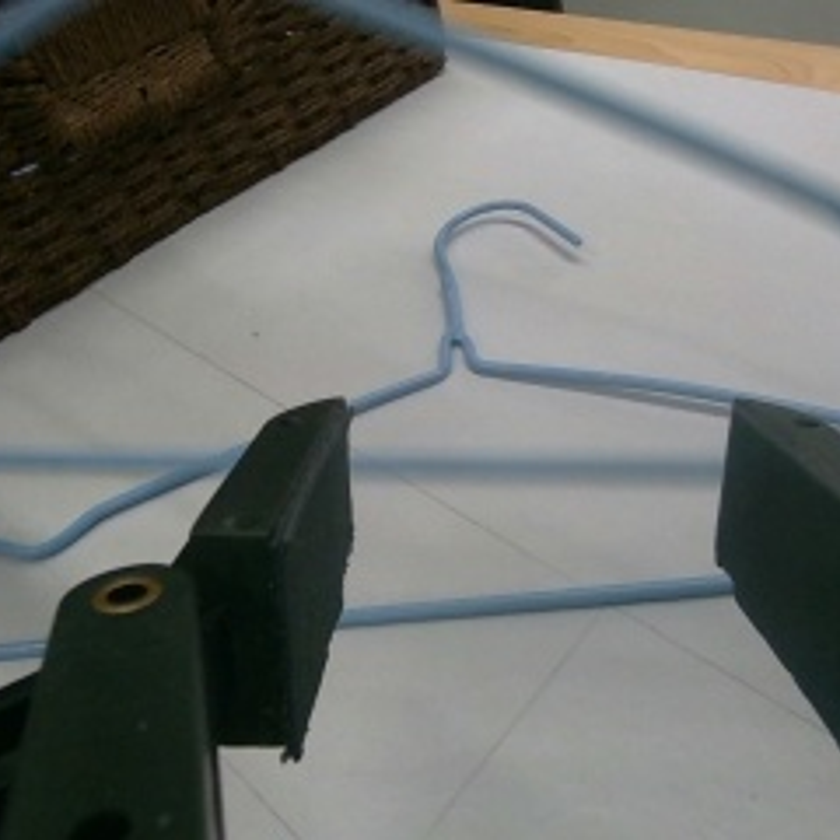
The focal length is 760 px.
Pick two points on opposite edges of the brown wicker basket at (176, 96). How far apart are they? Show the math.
True size ≈ 9.1 cm
Edge pixels: (1, 73), (118, 264)
Size in the image = √((118 − 1)² + (264 − 73)²) = 224 px
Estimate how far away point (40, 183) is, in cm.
32.5
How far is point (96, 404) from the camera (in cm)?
29.6
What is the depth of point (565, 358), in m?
0.272
